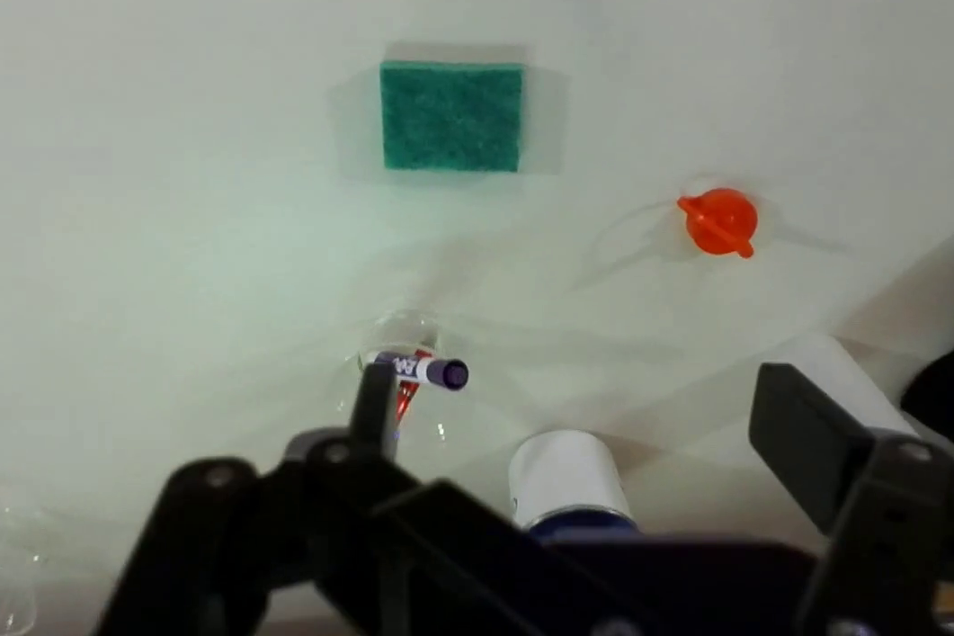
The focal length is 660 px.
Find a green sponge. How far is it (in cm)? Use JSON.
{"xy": [453, 103], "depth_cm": 39.9}
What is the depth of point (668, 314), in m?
0.480
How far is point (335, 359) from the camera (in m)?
0.495
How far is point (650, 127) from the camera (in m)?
0.410
